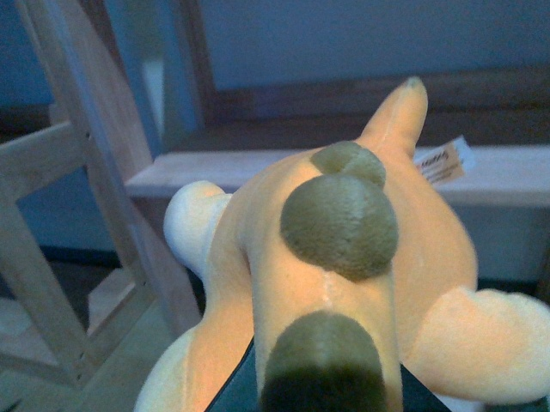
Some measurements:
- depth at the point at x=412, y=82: 21.3 cm
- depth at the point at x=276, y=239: 6.8 cm
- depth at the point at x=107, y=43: 37.1 cm
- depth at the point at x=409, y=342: 12.7 cm
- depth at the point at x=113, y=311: 83.3 cm
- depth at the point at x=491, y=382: 12.5 cm
